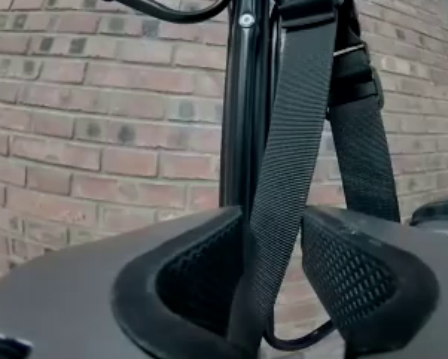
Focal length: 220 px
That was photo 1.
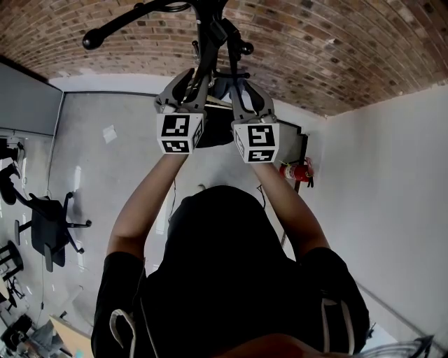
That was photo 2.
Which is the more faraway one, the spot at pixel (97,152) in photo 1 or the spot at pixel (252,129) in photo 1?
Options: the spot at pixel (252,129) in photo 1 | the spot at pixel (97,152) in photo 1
the spot at pixel (97,152) in photo 1
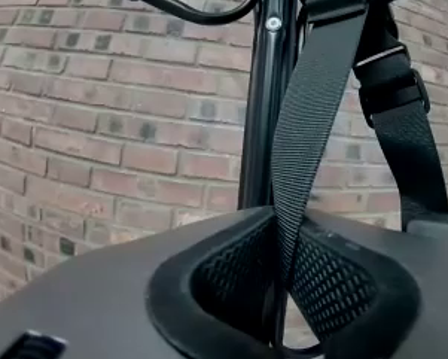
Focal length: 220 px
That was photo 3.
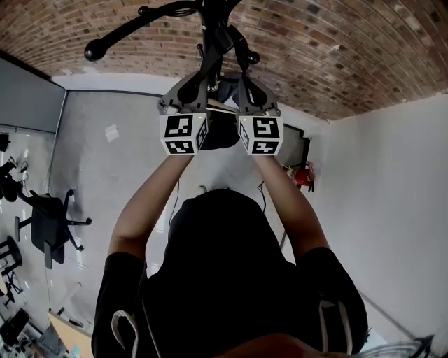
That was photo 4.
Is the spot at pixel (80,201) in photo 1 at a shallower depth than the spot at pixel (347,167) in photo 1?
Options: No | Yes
No
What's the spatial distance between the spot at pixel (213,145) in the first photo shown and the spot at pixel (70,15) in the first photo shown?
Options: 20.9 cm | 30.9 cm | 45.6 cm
45.6 cm
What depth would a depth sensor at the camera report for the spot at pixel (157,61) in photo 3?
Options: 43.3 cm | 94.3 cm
43.3 cm
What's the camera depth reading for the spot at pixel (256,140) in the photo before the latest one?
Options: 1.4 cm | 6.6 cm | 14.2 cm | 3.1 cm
14.2 cm
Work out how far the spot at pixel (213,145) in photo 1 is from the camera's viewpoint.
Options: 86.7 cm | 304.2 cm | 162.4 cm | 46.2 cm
46.2 cm
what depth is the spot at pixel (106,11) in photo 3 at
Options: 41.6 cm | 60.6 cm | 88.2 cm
41.6 cm
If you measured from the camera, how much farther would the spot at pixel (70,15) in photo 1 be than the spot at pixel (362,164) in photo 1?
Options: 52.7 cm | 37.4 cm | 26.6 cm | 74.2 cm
26.6 cm
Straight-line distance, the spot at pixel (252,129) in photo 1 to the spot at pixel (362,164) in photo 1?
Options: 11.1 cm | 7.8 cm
7.8 cm
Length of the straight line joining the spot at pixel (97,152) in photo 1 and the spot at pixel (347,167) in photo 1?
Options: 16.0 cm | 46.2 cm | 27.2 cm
46.2 cm
